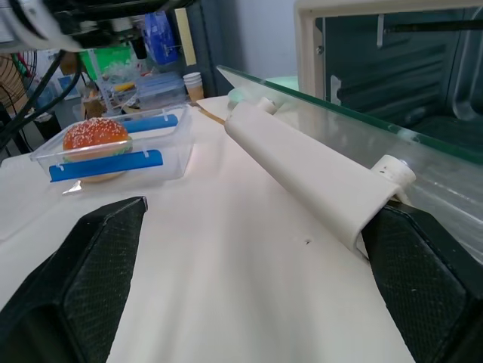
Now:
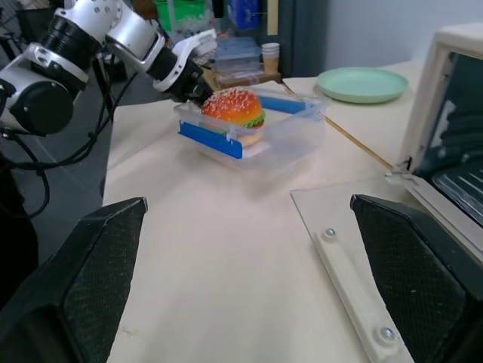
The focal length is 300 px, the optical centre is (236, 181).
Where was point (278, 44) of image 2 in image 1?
[198, 73]
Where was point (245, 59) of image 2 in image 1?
[170, 92]
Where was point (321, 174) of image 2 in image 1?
[228, 189]
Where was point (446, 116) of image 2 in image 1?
[336, 94]
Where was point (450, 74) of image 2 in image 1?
[323, 44]
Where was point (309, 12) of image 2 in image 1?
[222, 37]
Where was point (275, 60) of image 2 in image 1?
[199, 89]
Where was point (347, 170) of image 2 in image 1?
[257, 179]
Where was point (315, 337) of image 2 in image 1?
out of view
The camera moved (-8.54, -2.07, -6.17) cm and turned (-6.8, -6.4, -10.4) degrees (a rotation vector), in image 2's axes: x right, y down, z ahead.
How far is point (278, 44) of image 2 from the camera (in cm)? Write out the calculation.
In image 1: (198, 73)
Lens distortion: small
Corrected for the turn = (198, 73) rotated by (6.8, 6.4, 10.4) degrees = (255, 29)
Shift in x = 255 − 278 = -23 px
Pixels from centre = 255 − 236 = 19 px
Depth = (focal length × move right − pixels from centre × move ahead) ÷ shift = (300 × (-8.54) − 19 × (-6.17)) ÷ (-23) = (-2562 − (-117.23)) ÷ (-23) = -2444.77 ÷ (-23) = 106.3 cm
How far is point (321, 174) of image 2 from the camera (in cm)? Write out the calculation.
In image 1: (228, 189)
Lens distortion: small
Corrected for the turn = (228, 189) rotated by (6.8, 6.4, 10.4) degrees = (263, 155)
Shift in x = 263 − 321 = -58 px
Pixels from centre = 263 − 236 = 27 px
Depth = (focal length × move right − pixels from centre × move ahead) ÷ shift = (300 × (-8.54) − 27 × (-6.17)) ÷ (-58) = (-2562 − (-166.59)) ÷ (-58) = -2395.41 ÷ (-58) = 41.3 cm
